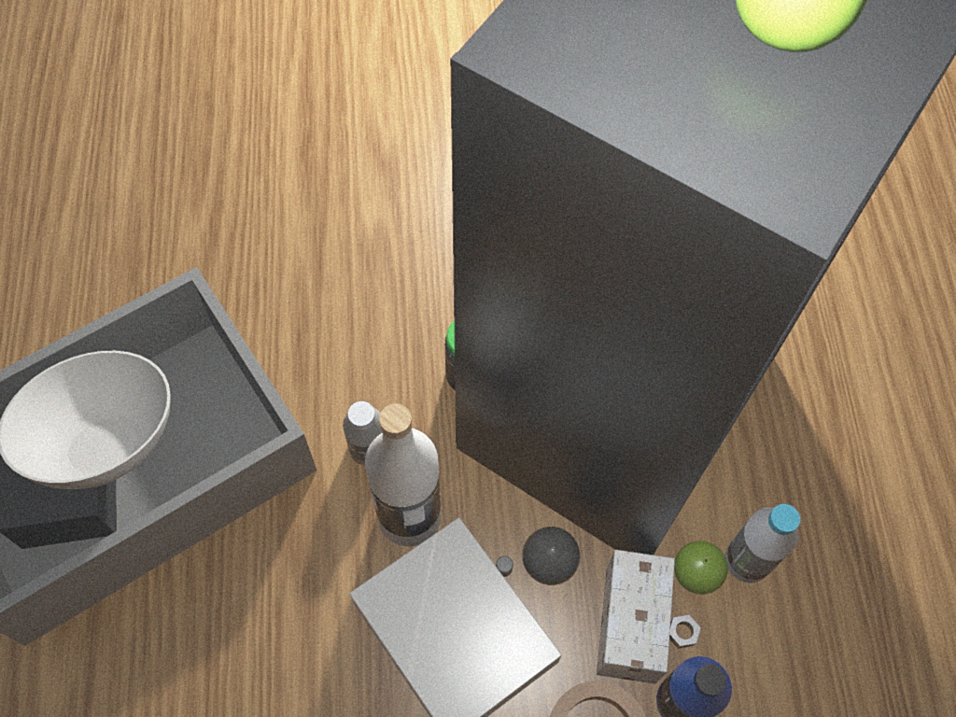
Where along the depth axis is the bottle at (695, 689), counting from the camera? Answer: 1.072 m
Figure out whether the spot at (223, 229) or the box at (636, 617) is nearer the camera. Answer: the box at (636, 617)
Guess how far the cylinder at (504, 566) is from the lens. Answer: 1.235 m
Estimate the camera's range to the spot at (711, 583). Answer: 1.203 m
